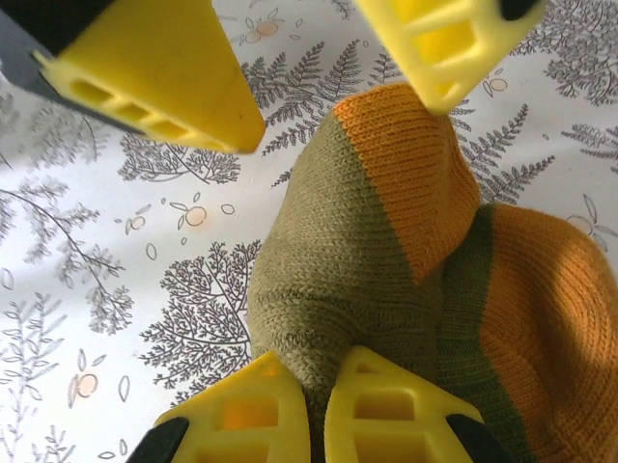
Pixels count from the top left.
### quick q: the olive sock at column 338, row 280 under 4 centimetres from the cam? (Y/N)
N

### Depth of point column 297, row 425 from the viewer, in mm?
61 millimetres

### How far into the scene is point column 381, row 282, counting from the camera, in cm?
8.9 centimetres

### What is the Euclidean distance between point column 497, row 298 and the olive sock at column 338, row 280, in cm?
5.5 centimetres

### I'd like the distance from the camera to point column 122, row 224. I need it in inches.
6.3 inches

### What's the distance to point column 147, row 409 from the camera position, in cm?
12.4 centimetres

